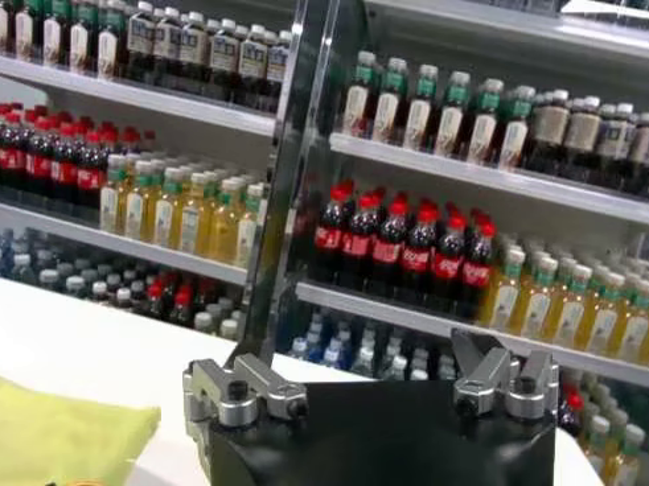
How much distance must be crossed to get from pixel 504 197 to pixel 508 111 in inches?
12.64

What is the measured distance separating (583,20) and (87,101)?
55.11 inches

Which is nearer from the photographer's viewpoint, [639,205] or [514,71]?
[639,205]

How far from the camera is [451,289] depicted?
1000mm

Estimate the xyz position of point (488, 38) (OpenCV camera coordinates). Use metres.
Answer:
(0.386, -0.480, 1.006)

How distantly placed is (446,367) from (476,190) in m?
0.496

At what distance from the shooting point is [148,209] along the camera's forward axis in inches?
43.71

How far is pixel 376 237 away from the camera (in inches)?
40.51

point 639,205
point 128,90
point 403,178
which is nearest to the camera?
point 639,205

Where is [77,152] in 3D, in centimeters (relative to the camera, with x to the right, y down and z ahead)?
(-60.9, -22.3, 112.8)

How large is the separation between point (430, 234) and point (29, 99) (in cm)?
131.5

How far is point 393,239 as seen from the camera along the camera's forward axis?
1.005 metres

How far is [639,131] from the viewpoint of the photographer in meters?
0.891

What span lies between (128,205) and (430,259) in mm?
742

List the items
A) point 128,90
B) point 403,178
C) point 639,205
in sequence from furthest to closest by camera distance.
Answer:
point 403,178 → point 128,90 → point 639,205

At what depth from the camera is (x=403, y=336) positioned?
120.1 cm

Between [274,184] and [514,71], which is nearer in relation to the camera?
[274,184]

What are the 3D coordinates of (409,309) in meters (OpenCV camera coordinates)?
(0.195, 0.153, 0.994)

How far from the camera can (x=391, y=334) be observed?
1188 mm

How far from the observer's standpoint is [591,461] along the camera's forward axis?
3.068ft

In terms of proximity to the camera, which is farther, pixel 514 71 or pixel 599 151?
pixel 514 71

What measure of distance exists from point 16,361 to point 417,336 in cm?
97.4

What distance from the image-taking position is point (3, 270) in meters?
1.184
